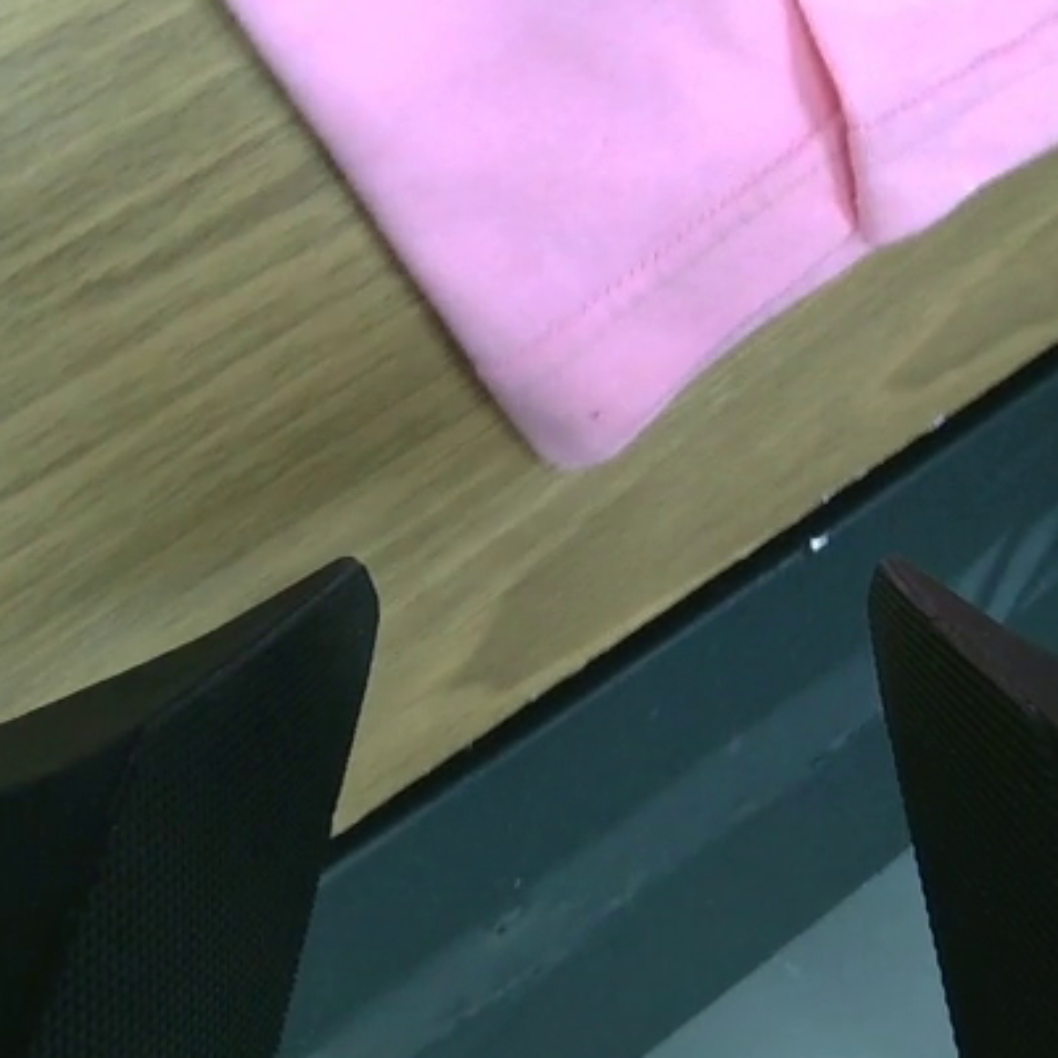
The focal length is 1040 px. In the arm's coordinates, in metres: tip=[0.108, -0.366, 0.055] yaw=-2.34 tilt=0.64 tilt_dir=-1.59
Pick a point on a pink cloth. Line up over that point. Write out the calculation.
Pink cloth: at (637, 67)
Spot straight below the gripper: (507, 467)
Error right in the image ≈ 0.022 m
Error up in the image ≈ 0.066 m
Image right, in the arm's axes = (cos(yaw), sin(yaw)) = (cos(-2.34), sin(-2.34)) = (-0.696, -0.718)
Image up, in the arm's axes = (-sin(yaw), cos(yaw)) = (0.718, -0.696)
Move = error right * image right + error up * image up = 0.022 * (-0.696, -0.718) + 0.066 * (0.718, -0.696) = (0.032, -0.062) m
Target = tip + move = (0.108, -0.366) + (0.032, -0.062) = (0.140, -0.428) m
Length of the move = sqrt(0.032^2 + (-0.062)^2) = 0.070 m
Already lined up (within 0.02 m)? 0.070 >= 0.02, so no
